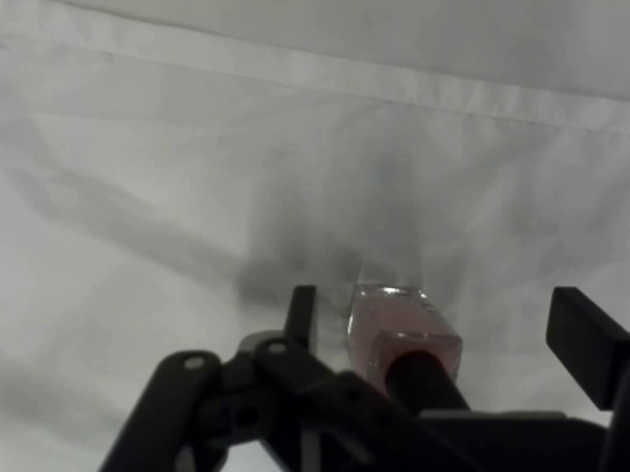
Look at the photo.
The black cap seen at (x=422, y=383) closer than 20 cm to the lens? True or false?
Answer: true
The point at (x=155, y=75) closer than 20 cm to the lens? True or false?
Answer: true
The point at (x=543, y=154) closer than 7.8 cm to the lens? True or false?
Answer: false
